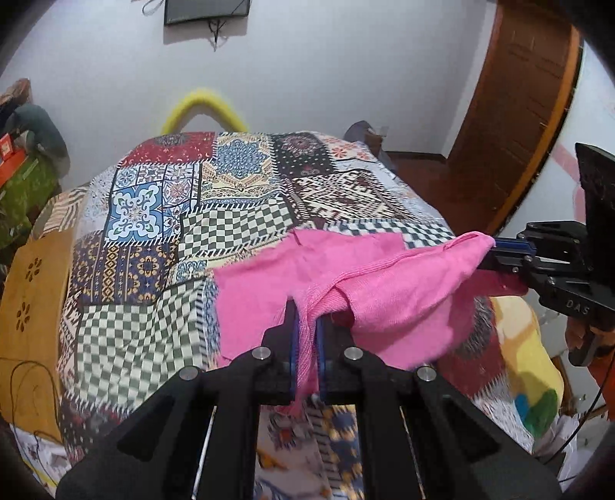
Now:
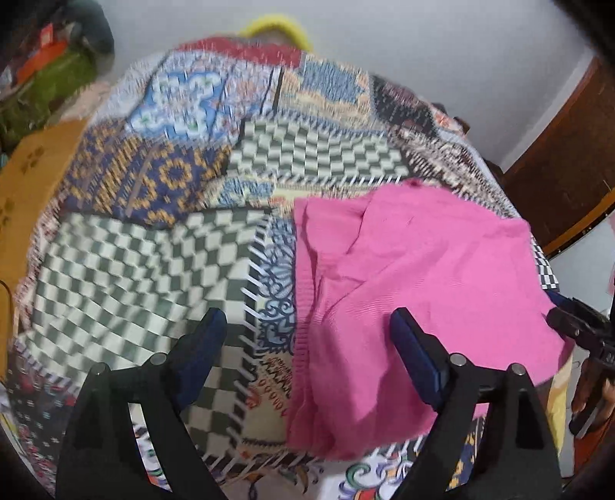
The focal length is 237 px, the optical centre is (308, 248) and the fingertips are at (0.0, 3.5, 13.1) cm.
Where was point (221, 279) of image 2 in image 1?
[185, 323]
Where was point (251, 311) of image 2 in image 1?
[202, 336]
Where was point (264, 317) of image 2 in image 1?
[208, 337]
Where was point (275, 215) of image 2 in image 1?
[207, 280]
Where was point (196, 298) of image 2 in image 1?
[175, 337]
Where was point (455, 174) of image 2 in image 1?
[338, 204]
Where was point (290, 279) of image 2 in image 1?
[216, 314]
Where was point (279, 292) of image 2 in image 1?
[212, 321]
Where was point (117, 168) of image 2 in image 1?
[108, 270]
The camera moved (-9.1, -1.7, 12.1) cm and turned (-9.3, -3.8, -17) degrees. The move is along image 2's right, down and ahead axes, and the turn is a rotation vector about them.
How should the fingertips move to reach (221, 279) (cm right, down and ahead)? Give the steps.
Same point in image 1: (185, 323)
Lens distortion: too large to triangulate
Depth ≈ 15.7 cm
Right of the camera ≈ -6.1 cm
Down from the camera ≈ 2.1 cm
Offset = (right, down, depth) - fingertips = (-6.1, 2.1, 15.7) - (0.0, 3.5, 13.1) = (-6.1, -1.4, 2.6) cm
Between the fingers? no
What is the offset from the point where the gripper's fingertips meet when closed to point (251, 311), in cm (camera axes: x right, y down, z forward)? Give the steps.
Same point in image 1: (202, 336)
Lens distortion: too large to triangulate
Depth ≈ 14.3 cm
Right of the camera ≈ -3.6 cm
Down from the camera ≈ 4.0 cm
Offset = (right, down, depth) - fingertips = (-3.6, 4.0, 14.3) - (0.0, 3.5, 13.1) = (-3.6, 0.5, 1.2) cm
Between the fingers? maybe
